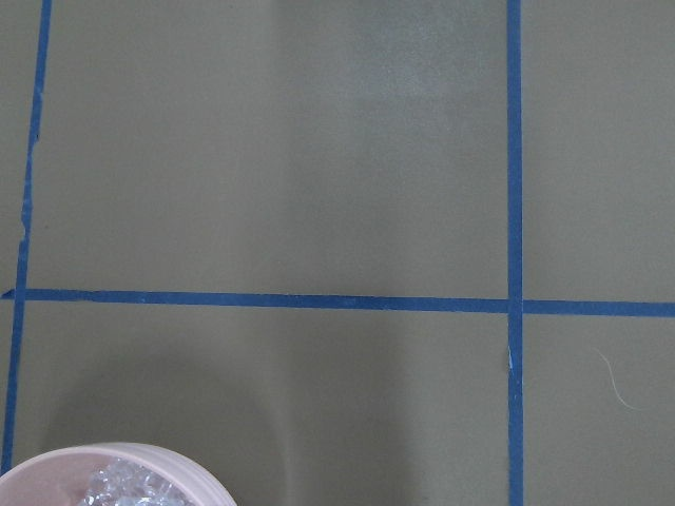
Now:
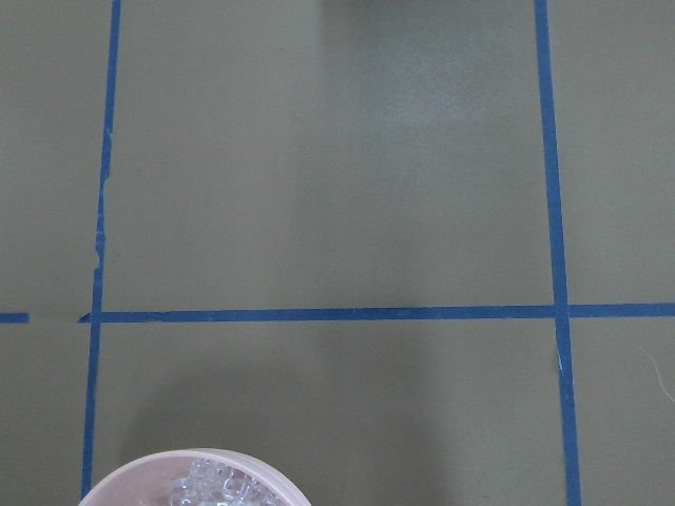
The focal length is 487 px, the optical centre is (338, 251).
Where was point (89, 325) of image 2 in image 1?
[12, 302]
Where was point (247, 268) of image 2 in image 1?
[184, 247]
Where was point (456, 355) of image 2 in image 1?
[402, 349]
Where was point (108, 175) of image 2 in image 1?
[37, 139]
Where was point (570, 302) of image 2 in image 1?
[525, 296]
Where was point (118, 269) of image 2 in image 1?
[45, 242]
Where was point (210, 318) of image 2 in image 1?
[143, 300]
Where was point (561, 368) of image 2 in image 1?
[511, 366]
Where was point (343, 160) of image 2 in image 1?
[292, 133]
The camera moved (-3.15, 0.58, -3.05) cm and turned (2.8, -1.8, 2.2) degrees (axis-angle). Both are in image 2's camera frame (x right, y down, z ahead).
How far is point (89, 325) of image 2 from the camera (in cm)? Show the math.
In image 1: (12, 302)
Lens distortion: small
Without the rotation = (12, 302) rotated by (-2.8, 1.8, -2.2) degrees = (34, 337)
Parallax in x = 34 - 89 = -55 px
Pixels from centre = 34 - 338 = -304 px
Depth = (focal length * move right - pixels from centre * move ahead) / parallax = (487 * (-3.15) - (-304) * (-3.05)) / (-55) = (-1534.05 - 927.2) / (-55) = -2461.25 / (-55) = 44.8 cm
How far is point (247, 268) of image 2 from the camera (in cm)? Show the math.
In image 1: (184, 247)
Lens distortion: small
Without the rotation = (184, 247) rotated by (-2.8, 1.8, -2.2) degrees = (201, 276)
Parallax in x = 201 - 247 = -46 px
Pixels from centre = 201 - 338 = -137 px
Depth = (focal length * move right - pixels from centre * move ahead) / parallax = (487 * (-3.15) - (-137) * (-3.05)) / (-46) = (-1534.05 - 417.85) / (-46) = -1951.9 / (-46) = 42.4 cm
